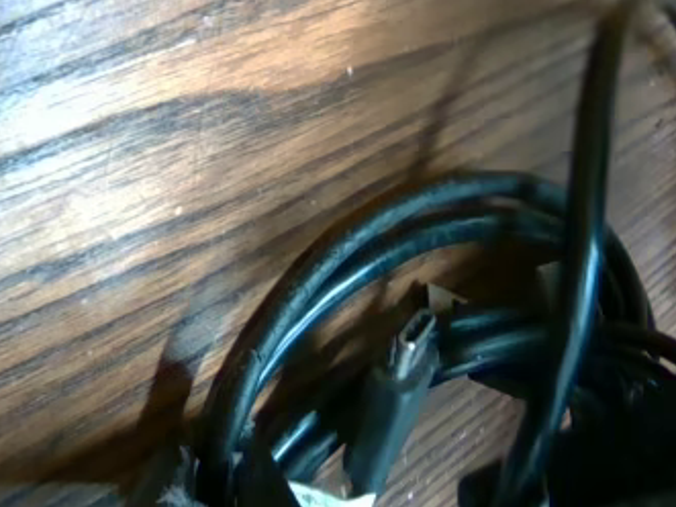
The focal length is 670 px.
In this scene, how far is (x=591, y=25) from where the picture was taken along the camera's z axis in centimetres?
14.0

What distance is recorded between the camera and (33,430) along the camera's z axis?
0.081 metres

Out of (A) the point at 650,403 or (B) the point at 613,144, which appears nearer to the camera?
(A) the point at 650,403

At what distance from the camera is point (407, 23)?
0.107 metres

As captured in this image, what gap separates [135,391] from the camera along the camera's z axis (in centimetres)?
9.0

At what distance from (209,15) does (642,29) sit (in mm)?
109

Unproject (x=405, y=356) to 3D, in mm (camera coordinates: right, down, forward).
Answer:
(10, 16, 107)

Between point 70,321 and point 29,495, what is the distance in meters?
0.024

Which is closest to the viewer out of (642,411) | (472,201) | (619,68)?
(642,411)

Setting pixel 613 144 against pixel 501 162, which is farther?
pixel 613 144

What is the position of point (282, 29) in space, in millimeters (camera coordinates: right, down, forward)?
(-8, -31, 91)

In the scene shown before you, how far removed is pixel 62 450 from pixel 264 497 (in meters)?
0.031

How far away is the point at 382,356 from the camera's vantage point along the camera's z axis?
11.1cm

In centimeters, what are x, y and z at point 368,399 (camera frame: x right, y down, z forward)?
(0.4, 2.3, 10.8)

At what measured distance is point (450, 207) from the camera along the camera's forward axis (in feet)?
0.399

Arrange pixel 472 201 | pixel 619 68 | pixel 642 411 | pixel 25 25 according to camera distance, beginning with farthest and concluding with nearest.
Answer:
pixel 619 68, pixel 472 201, pixel 642 411, pixel 25 25

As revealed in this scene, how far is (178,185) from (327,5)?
3.5 centimetres

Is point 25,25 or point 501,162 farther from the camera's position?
point 501,162

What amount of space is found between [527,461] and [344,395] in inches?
1.14

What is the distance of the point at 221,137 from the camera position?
8.9cm

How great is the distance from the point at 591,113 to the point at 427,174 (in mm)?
44

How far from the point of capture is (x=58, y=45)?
0.071 metres

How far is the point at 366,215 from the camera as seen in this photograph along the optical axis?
110 mm
